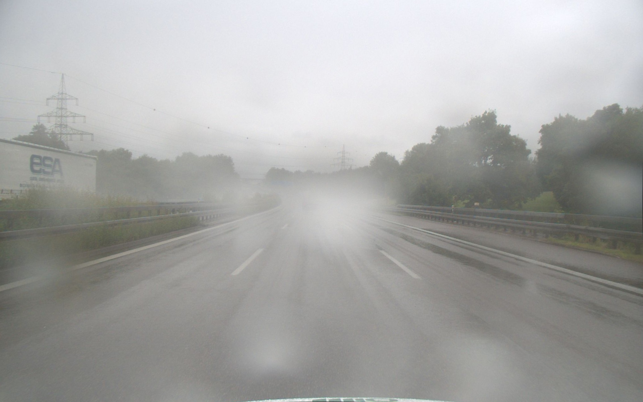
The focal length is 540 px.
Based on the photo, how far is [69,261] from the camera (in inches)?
525

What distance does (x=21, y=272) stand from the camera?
11.1 metres

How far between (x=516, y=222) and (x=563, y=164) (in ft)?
130

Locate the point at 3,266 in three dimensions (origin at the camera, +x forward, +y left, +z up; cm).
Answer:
(1069, 640, -130)

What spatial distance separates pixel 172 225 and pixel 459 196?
1323 inches

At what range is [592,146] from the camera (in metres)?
58.5

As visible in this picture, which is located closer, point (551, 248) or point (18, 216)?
point (18, 216)

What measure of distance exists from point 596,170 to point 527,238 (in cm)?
4095

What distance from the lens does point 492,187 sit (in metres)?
53.2

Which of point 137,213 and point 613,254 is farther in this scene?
point 137,213

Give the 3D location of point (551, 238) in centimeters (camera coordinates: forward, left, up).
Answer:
(2174, -901, -157)

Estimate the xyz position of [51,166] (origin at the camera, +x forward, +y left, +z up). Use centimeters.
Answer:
(3109, 1586, 171)

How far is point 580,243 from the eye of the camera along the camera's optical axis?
1945 centimetres

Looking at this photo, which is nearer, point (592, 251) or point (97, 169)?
point (592, 251)

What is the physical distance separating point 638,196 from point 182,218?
5681cm

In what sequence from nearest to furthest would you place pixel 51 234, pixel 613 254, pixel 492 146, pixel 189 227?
pixel 51 234 < pixel 613 254 < pixel 189 227 < pixel 492 146

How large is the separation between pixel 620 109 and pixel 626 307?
69.7 m

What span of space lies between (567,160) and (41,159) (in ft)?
176

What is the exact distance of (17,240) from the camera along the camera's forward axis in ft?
39.2

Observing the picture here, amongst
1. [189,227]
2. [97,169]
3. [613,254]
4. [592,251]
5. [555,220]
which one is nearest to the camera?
[613,254]

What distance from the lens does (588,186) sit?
57677 millimetres

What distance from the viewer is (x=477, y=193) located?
166 ft

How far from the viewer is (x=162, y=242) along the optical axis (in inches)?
741
